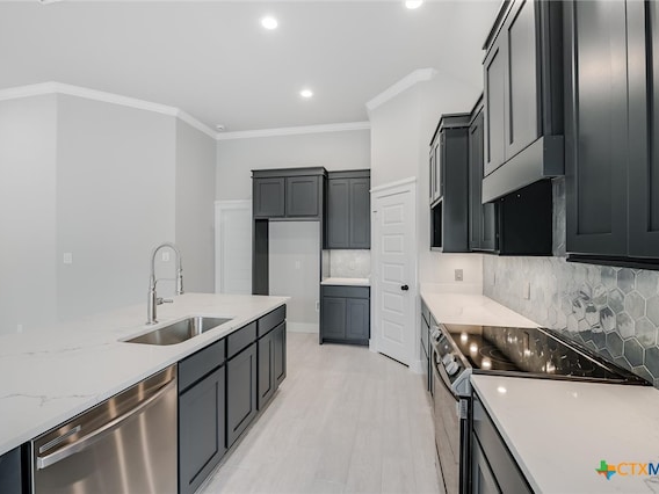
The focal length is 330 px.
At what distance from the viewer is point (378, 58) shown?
136 inches

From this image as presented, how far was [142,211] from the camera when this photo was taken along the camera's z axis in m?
4.46

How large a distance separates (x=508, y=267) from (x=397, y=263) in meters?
1.40

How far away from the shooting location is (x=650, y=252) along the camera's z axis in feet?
2.48

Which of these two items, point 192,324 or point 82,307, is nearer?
point 192,324

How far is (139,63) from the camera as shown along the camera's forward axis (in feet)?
11.6

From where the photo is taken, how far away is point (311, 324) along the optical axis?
5.35 meters

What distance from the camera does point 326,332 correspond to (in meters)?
4.73

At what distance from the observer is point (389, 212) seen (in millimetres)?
4179

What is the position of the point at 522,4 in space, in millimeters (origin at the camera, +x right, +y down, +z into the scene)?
(768, -968, 1332)

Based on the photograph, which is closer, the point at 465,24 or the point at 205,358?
the point at 205,358

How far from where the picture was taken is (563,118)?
1.14 metres

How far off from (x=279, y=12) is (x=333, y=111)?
2076 mm

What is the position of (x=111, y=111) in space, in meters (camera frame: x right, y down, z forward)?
(-2.90, -1.80, 4.35)

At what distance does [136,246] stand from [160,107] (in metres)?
1.94

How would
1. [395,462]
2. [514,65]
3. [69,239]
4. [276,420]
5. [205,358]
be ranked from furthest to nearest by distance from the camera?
[69,239]
[276,420]
[395,462]
[205,358]
[514,65]

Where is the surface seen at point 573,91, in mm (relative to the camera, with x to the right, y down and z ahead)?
(781, -499, 1074)

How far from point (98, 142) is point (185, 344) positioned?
3.96 metres

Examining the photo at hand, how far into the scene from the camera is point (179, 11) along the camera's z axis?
2.74 metres

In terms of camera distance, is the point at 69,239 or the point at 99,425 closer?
the point at 99,425

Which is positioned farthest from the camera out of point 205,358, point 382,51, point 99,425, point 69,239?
point 69,239

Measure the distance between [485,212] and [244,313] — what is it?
6.47 feet

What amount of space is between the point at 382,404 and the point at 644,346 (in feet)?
6.95
